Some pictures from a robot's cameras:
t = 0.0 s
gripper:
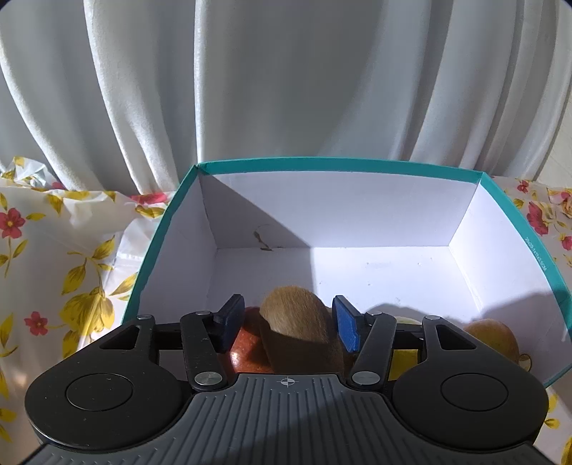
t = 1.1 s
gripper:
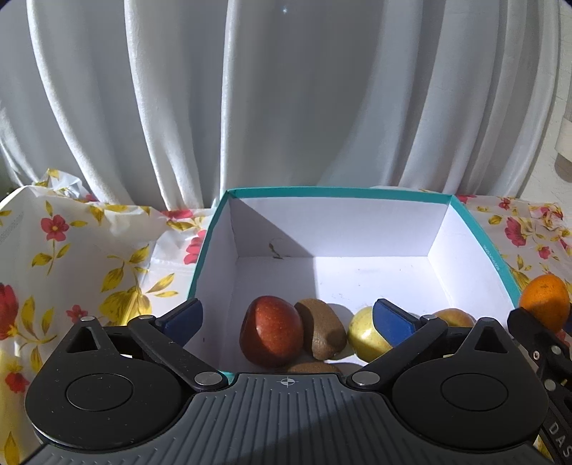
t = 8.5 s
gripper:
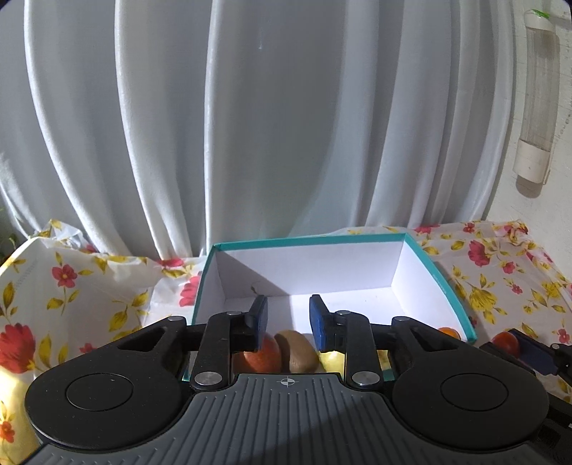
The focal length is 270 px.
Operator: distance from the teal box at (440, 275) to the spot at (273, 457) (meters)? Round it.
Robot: Around 0.32 m
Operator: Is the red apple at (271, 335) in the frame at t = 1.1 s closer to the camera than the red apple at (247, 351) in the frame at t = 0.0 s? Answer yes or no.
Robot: No
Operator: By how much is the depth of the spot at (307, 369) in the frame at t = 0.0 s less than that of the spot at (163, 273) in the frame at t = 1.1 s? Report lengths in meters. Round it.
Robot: 0.23 m
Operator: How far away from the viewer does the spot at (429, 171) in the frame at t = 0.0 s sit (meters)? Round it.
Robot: Around 0.22 m
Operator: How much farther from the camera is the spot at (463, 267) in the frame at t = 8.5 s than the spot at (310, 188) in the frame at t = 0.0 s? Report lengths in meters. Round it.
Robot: 0.22 m
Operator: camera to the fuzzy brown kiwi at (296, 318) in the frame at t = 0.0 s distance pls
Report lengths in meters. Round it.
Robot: Around 0.12 m
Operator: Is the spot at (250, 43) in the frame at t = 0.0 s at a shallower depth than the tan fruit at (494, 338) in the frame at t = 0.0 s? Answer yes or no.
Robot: No
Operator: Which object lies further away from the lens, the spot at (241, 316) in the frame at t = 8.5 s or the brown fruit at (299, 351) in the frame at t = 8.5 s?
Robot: The brown fruit at (299, 351) in the frame at t = 8.5 s
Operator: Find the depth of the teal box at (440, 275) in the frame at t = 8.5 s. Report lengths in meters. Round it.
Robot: Around 0.29 m
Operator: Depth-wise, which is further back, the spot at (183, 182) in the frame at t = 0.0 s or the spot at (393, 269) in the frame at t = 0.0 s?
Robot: The spot at (393, 269) in the frame at t = 0.0 s
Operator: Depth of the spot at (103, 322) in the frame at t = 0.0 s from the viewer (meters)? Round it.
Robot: Around 0.22 m
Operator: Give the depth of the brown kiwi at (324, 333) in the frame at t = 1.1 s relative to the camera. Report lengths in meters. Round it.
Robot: Around 0.24 m
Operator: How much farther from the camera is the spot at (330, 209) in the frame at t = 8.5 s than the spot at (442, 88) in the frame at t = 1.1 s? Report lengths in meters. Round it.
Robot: 0.19 m
